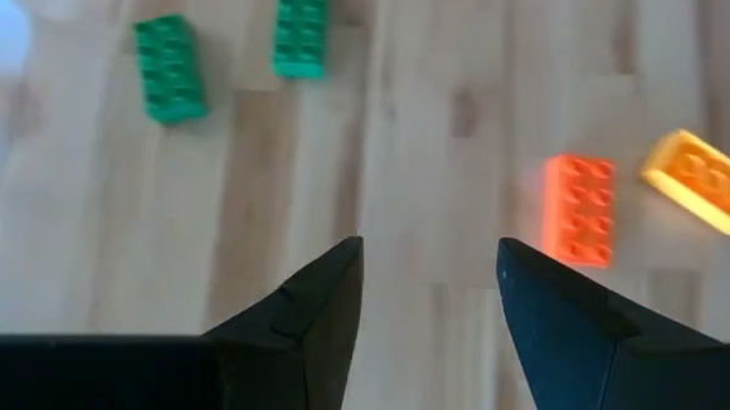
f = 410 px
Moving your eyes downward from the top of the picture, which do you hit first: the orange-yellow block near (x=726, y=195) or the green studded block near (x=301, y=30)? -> the green studded block
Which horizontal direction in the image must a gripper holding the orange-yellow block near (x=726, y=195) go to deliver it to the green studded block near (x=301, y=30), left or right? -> left
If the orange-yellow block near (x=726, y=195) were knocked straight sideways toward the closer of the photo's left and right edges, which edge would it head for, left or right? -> right
